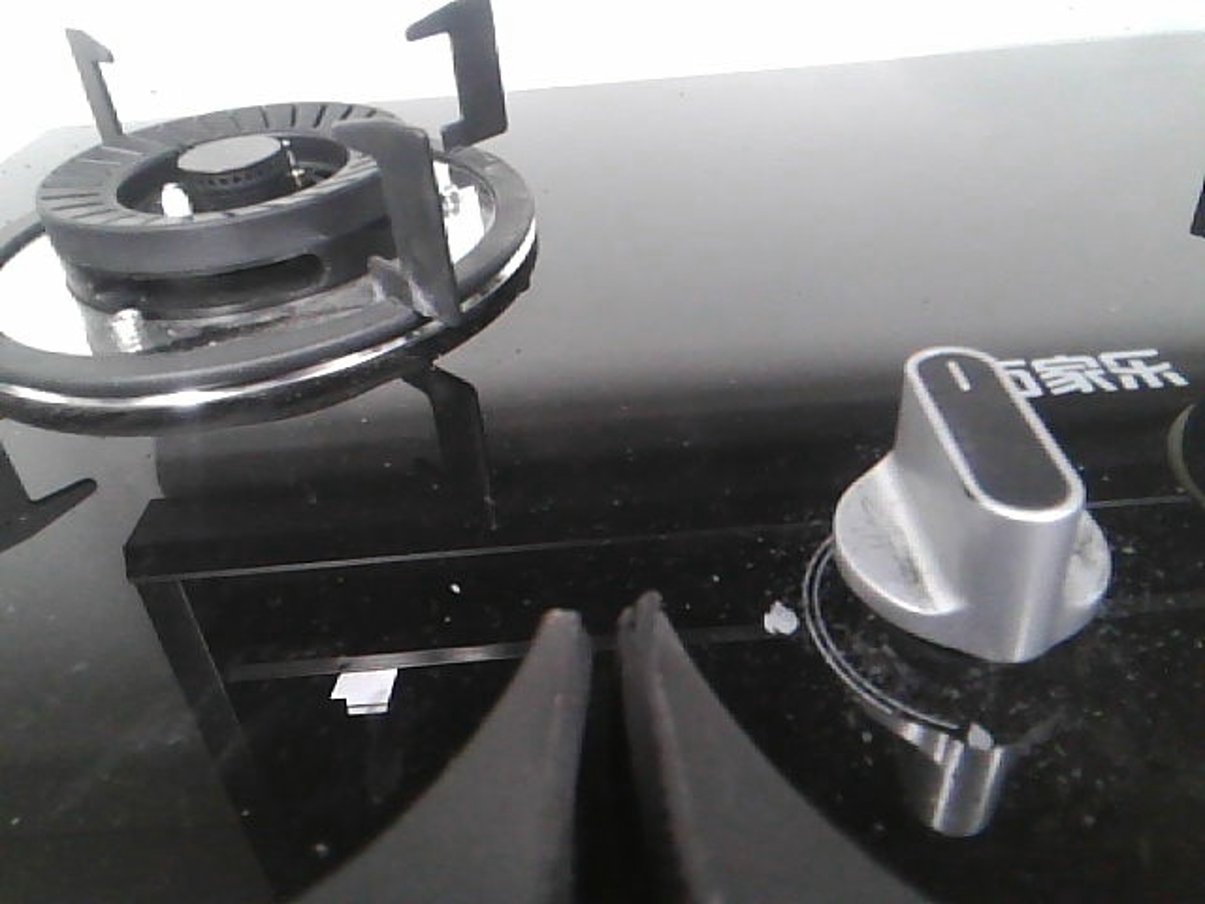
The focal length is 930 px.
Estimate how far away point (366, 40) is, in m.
0.538
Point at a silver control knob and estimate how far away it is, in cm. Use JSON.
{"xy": [974, 515], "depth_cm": 13.3}
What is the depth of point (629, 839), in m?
0.094
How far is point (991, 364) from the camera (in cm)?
15.7
